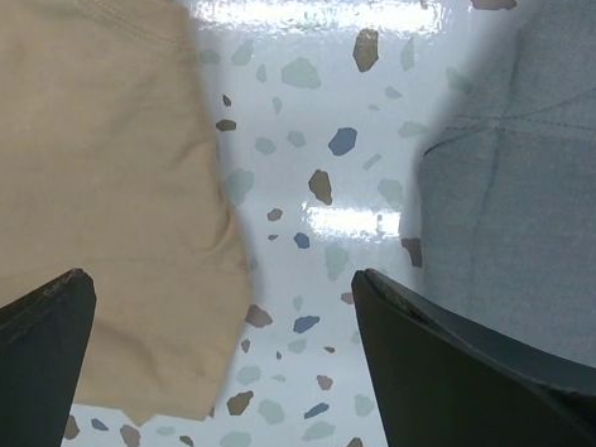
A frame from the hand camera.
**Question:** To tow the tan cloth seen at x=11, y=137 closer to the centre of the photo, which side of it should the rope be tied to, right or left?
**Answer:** right

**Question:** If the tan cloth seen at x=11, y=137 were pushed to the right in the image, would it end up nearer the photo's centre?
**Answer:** yes

